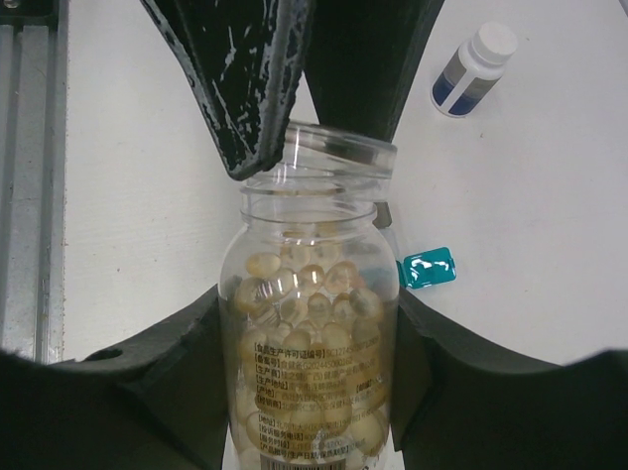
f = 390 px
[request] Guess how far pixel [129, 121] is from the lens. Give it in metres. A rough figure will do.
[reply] 0.35 metres
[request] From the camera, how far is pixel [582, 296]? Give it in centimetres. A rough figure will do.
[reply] 37 centimetres
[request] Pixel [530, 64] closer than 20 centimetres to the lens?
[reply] Nope
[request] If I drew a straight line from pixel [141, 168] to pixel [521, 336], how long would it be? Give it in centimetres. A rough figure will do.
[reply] 37 centimetres
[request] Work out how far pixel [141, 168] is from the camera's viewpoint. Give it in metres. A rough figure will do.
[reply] 0.34 metres
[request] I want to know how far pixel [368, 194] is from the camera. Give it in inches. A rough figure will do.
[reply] 4 inches
